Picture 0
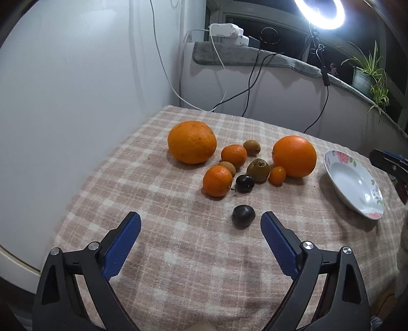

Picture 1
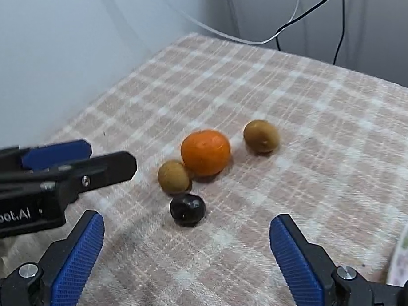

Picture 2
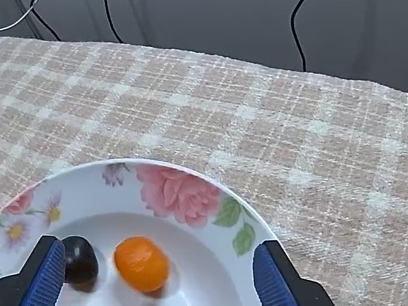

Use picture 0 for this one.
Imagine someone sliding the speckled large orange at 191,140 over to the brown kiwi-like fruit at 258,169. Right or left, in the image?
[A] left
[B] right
B
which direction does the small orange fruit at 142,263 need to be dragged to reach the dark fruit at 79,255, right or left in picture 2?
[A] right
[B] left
B
